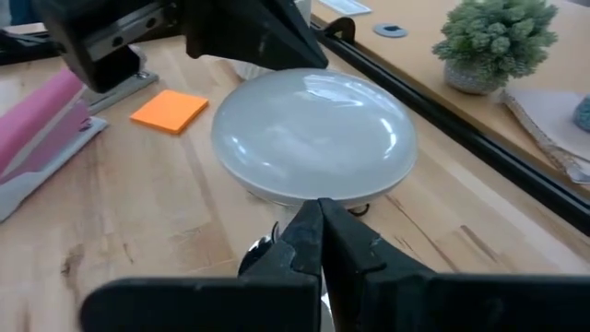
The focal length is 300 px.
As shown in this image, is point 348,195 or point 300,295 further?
point 348,195

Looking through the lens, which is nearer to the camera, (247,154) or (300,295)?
(300,295)

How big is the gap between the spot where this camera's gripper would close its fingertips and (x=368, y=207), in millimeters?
213

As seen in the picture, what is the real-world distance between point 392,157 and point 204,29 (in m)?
0.134

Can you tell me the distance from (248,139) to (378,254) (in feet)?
0.301

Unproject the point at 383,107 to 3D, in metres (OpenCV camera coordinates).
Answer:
(0.046, -0.030, 0.155)

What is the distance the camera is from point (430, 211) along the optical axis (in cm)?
30.6

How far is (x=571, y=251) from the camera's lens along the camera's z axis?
277 mm

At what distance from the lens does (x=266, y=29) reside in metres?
0.165

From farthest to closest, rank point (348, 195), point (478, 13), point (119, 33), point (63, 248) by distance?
point (478, 13), point (63, 248), point (119, 33), point (348, 195)

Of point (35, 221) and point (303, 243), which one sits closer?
point (303, 243)

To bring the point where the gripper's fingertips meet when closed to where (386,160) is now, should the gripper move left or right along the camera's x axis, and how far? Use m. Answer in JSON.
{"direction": "right", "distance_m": 0.031}

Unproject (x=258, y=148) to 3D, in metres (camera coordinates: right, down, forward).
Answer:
(-0.017, -0.008, 0.139)

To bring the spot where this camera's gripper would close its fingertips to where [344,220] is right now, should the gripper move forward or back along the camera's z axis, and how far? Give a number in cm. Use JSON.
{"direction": "back", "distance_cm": 2.5}

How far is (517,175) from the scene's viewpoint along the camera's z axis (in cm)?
33.1

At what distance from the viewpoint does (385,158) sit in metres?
0.137

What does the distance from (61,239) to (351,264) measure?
12.24 inches

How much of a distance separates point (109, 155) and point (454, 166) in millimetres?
409

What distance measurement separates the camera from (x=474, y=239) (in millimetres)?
284

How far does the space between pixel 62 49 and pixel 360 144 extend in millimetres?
150

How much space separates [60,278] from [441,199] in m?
0.362

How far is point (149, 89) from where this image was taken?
1.491 feet

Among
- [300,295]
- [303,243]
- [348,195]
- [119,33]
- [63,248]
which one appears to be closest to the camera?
[300,295]

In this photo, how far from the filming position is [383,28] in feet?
2.177

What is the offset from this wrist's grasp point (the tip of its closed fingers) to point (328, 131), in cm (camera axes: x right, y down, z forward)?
(0.6, -3.4, 3.4)

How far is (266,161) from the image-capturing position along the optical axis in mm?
134

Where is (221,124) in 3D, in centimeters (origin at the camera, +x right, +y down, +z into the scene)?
(-3.6, -2.0, 14.9)
